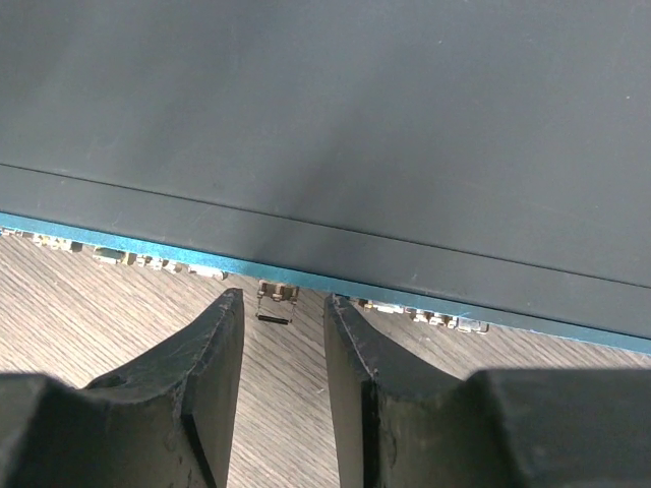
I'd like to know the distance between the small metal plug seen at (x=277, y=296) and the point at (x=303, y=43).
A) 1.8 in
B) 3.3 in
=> B) 3.3 in
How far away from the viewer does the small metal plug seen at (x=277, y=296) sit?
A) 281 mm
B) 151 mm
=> B) 151 mm
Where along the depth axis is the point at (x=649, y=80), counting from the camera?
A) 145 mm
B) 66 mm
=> A) 145 mm
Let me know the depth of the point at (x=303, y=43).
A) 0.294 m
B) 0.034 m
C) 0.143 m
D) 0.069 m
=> C) 0.143 m
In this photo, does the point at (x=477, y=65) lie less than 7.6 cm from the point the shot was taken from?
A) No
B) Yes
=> A) No
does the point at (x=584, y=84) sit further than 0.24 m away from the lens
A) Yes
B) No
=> B) No
